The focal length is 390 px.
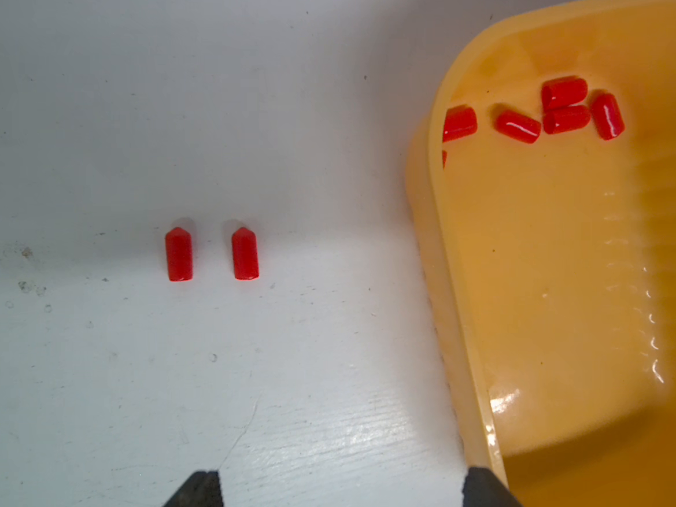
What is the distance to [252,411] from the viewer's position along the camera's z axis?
0.669 feet

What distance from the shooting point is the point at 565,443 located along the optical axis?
22.9cm

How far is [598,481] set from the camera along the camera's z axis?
0.730 ft

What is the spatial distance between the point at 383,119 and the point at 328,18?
55 mm

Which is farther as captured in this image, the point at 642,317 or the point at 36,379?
the point at 642,317

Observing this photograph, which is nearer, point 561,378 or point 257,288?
point 257,288

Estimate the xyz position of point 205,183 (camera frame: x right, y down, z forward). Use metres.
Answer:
(-0.066, -0.032, 0.197)

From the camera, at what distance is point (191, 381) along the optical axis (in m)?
0.20

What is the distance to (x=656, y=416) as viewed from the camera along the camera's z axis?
23.2cm

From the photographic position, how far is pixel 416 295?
0.21 metres

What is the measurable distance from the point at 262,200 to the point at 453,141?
0.11m

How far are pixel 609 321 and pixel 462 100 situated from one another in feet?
0.50

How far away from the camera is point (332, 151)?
20.6 cm

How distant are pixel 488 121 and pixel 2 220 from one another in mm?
247

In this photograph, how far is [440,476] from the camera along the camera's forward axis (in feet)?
0.72

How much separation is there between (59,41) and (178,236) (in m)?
0.10

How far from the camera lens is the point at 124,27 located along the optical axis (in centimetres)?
19.0

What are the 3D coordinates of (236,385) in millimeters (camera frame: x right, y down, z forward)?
(-53, 65, 202)

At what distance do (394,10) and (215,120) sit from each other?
0.11 metres

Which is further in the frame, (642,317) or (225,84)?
(642,317)

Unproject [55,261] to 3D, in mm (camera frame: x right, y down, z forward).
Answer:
(-135, 4, 188)
